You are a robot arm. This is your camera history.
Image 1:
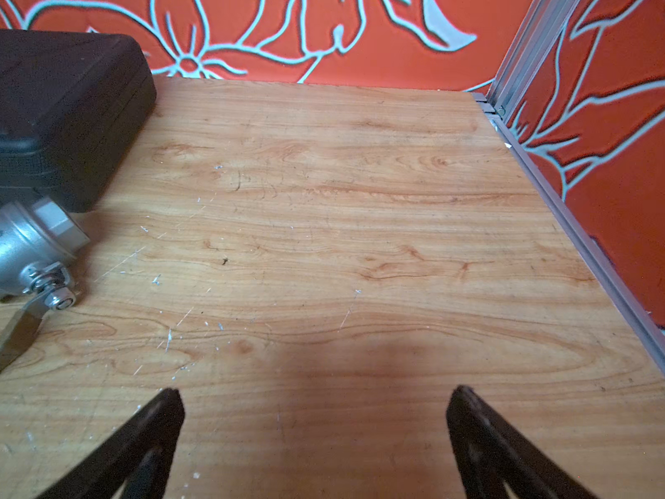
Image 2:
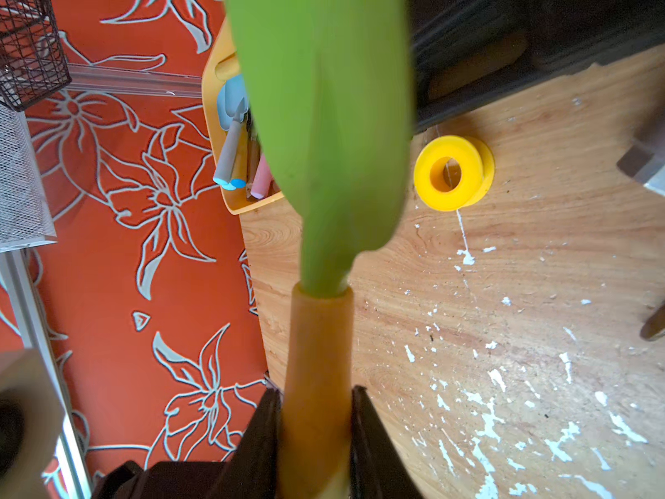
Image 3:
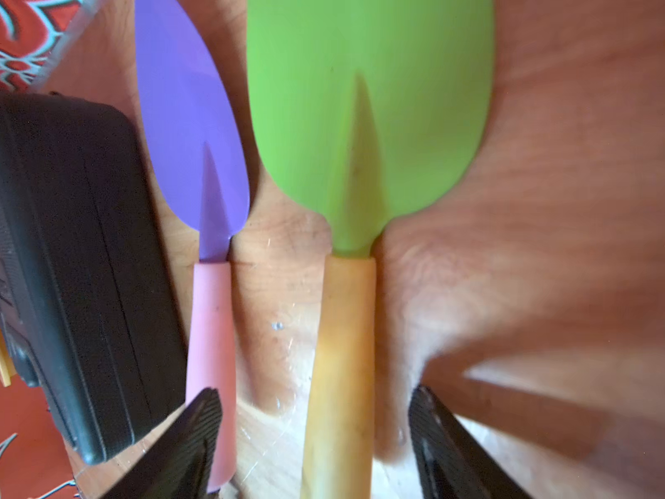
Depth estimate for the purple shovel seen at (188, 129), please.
About 0.128 m.
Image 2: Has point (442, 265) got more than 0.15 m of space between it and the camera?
yes
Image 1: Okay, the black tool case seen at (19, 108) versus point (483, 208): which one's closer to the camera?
That's the black tool case seen at (19, 108).
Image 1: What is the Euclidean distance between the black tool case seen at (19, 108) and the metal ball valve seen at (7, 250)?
Roughly 0.102 m.
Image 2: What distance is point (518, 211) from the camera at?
It's about 0.228 m away.
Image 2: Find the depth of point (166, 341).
It's about 0.643 m away.
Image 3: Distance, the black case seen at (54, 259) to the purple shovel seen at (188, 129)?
Around 0.092 m, point to point.
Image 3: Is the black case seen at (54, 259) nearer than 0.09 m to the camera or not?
no
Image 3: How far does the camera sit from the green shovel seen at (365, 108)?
The green shovel seen at (365, 108) sits about 0.086 m away.
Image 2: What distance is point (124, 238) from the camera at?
Roughly 0.587 m from the viewpoint.
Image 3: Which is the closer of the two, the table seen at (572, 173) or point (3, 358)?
It looks like the table seen at (572, 173) is nearer.
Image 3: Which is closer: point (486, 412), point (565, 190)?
Point (565, 190), by the look of it.
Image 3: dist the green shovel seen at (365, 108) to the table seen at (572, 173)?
Best guess: 0.054 m.
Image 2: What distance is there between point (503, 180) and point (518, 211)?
Straight line: 0.025 m.
